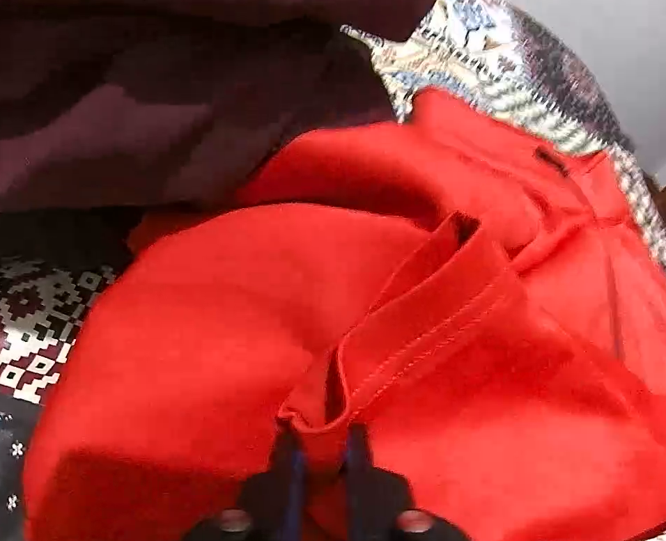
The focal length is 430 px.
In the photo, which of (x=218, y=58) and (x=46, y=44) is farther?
(x=218, y=58)

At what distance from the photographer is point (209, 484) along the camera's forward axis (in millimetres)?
92

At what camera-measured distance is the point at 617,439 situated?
14.4 cm

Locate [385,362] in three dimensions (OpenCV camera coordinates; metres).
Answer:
(0.014, 0.024, 0.111)

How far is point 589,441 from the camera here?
13.7cm

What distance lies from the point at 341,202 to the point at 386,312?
0.040 metres

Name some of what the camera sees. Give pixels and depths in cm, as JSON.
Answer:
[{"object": "stitched sleeve cuff", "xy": [414, 335], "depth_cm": 11.3}, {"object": "red jacket", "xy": [464, 384], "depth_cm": 12.2}]

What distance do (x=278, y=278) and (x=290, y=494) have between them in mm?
63

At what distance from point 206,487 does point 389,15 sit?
13.7 centimetres

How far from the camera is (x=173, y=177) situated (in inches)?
4.41

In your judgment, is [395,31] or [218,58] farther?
[395,31]

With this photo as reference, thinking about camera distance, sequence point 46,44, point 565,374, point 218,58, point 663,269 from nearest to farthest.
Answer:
point 46,44
point 218,58
point 565,374
point 663,269

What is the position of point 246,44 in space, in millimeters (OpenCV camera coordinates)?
(-22, -60, 101)

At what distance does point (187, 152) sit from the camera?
4.28 inches

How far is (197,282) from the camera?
4.91 inches

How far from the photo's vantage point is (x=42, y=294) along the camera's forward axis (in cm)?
15.7

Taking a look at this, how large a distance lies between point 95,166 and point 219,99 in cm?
3.7

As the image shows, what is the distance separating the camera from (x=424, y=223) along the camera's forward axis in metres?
0.134
